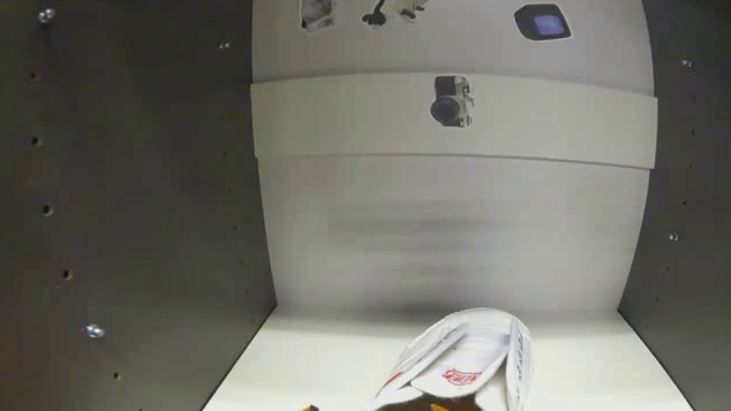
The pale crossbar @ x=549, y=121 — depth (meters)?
About 0.271 meters
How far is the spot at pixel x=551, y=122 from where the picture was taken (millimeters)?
About 271 millimeters
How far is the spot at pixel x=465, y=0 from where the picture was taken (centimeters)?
About 26.0 centimeters
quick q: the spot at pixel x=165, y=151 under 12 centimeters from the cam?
No
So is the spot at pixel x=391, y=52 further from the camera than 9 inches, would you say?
Yes
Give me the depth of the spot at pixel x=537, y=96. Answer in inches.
About 10.6 inches
